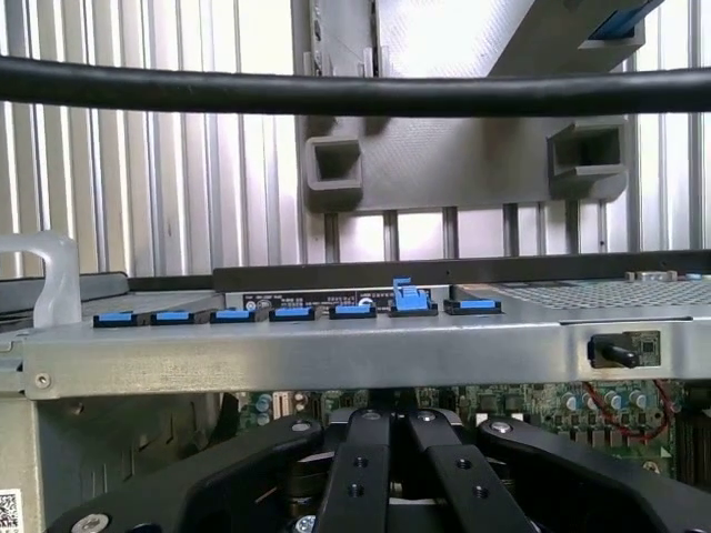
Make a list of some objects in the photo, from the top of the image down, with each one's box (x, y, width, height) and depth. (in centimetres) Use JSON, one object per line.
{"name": "white plastic handle", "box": [0, 231, 82, 97], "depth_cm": 15.5}
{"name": "blue latch", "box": [393, 278, 37, 34], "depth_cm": 15.4}
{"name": "metal server chassis", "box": [0, 290, 711, 110], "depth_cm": 12.0}
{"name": "blue latch", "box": [274, 308, 37, 10], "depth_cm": 14.5}
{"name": "blue latch", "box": [214, 309, 37, 11], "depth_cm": 14.6}
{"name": "blue latch", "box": [154, 311, 36, 10], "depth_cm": 14.6}
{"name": "blue latch", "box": [97, 312, 36, 10], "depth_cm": 14.8}
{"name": "green circuit board", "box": [238, 381, 445, 95], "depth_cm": 26.5}

